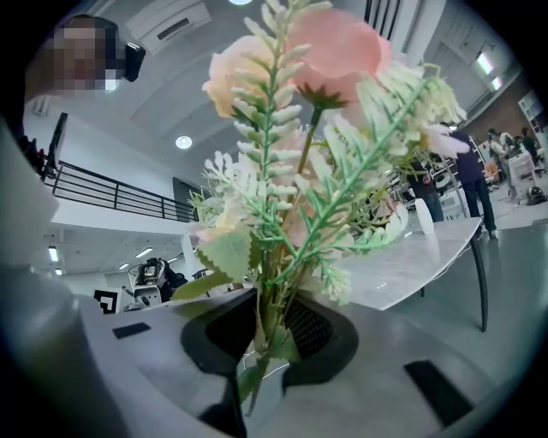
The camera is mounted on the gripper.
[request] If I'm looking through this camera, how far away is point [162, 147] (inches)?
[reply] 147.5in.
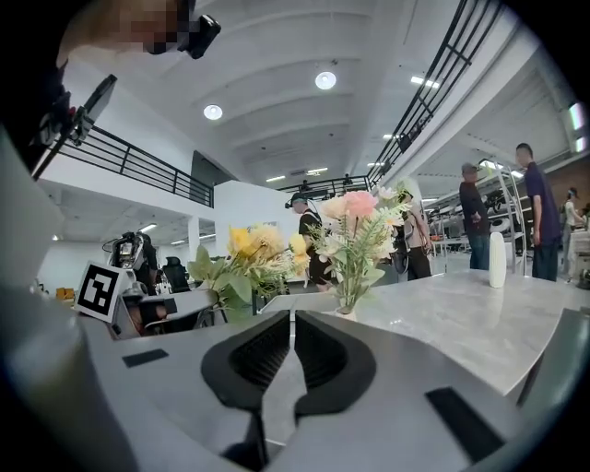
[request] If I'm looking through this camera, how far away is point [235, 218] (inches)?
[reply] 161.8in.
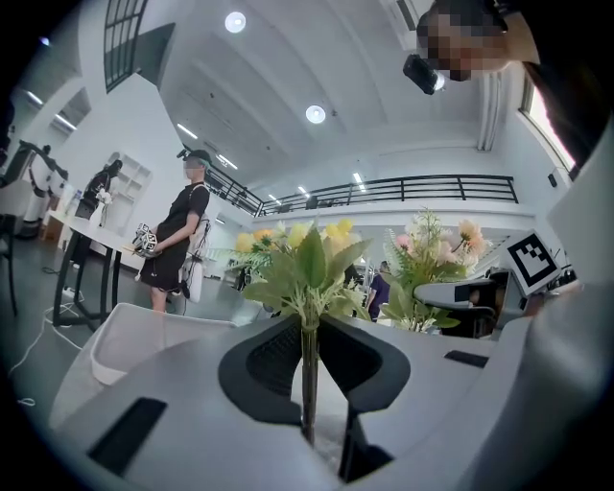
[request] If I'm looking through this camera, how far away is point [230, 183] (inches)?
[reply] 190.1in.
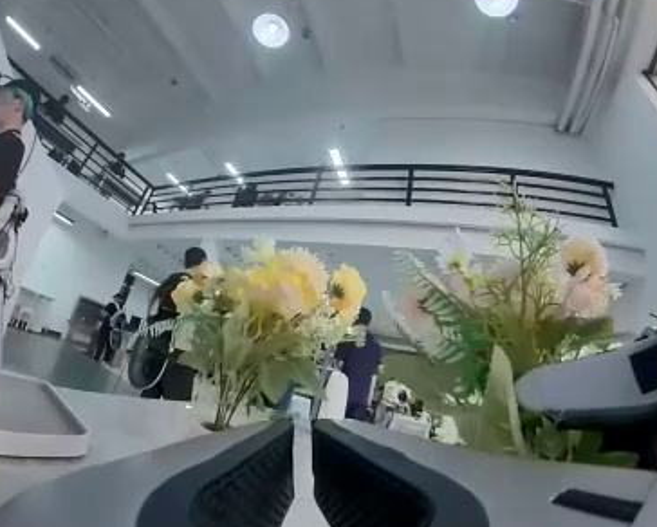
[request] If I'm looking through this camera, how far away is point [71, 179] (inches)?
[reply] 132.4in.
